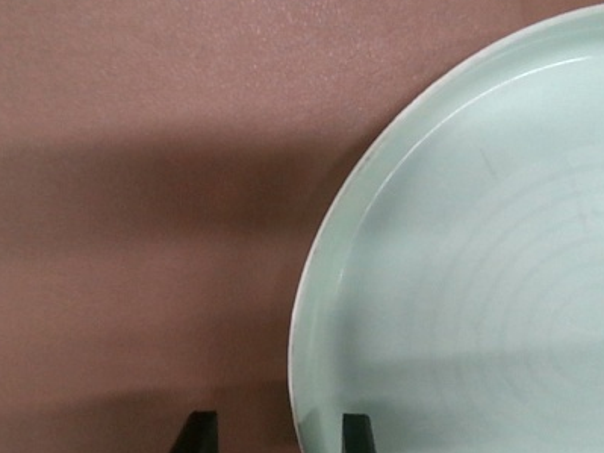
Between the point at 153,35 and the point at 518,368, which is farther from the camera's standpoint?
the point at 518,368

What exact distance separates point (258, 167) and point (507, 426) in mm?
107

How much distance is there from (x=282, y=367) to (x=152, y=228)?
0.175 ft

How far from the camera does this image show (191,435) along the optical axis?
146 millimetres

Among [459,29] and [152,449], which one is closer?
[459,29]

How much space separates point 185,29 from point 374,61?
4.9cm

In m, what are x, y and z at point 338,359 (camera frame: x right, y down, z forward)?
(0.010, 0.038, 0.166)

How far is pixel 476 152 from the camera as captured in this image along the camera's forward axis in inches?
6.13

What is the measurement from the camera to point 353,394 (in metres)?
0.169

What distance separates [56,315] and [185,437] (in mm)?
50

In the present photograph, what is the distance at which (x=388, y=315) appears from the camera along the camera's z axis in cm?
16.5

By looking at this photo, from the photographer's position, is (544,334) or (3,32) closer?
(3,32)

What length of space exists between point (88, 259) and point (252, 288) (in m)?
0.044

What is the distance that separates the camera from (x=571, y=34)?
0.146 meters

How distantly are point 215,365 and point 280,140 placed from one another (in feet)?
0.216

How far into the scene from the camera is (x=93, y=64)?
0.148 metres

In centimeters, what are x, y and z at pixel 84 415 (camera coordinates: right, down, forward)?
(-6.2, 5.4, 16.7)

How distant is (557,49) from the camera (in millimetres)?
149

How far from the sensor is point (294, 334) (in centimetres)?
15.2

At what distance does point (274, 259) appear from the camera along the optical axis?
0.527ft

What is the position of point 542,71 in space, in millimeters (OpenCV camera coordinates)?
(63, -40, 151)
